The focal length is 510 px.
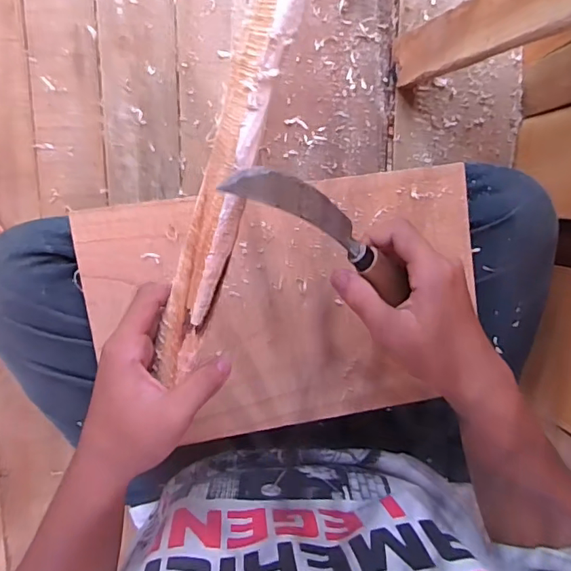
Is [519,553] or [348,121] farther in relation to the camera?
[348,121]

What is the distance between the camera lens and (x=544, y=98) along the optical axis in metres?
0.590

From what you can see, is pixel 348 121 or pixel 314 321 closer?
pixel 314 321

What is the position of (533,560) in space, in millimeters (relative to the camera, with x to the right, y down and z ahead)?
(181, 201, 371)

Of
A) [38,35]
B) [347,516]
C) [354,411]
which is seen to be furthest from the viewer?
[38,35]

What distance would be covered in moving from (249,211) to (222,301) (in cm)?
7.8

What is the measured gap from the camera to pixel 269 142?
2.095ft

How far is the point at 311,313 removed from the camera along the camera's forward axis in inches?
17.25

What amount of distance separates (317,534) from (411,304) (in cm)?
18.5

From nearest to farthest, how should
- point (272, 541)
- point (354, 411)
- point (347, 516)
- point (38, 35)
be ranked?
point (272, 541) < point (347, 516) < point (354, 411) < point (38, 35)

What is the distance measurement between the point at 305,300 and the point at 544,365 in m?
0.312

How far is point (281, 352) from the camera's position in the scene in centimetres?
43.4

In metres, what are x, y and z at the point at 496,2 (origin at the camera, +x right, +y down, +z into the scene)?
(0.185, -0.249, 0.447)

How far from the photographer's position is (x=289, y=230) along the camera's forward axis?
426 mm

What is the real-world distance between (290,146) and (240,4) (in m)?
0.176

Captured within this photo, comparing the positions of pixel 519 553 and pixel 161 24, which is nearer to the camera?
pixel 519 553

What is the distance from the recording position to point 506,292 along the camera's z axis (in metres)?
0.473

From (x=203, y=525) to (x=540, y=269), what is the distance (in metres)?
0.371

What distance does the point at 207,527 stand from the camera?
0.386 m

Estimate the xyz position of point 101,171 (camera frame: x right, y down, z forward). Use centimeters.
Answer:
(-23.1, -14.3, 63.7)

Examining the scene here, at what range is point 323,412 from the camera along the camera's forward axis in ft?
1.451

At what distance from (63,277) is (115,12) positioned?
0.360 metres

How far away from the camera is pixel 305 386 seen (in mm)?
440
